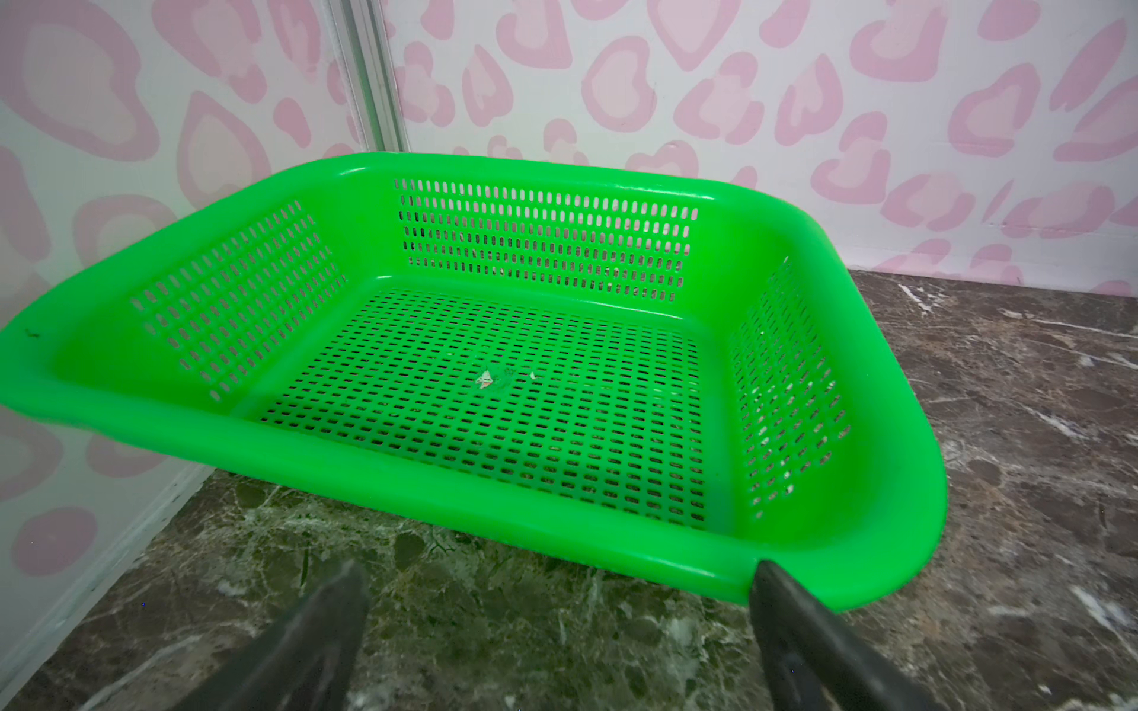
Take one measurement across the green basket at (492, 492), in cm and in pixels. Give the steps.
Actual size ≈ 37.6 cm
Edge pixels: (144, 240), (938, 448)
Size in pixels = √((938 - 144)² + (448 - 240)²) = 821 px
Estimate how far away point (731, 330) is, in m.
0.287
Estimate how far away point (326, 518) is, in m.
0.213
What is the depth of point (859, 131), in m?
0.357
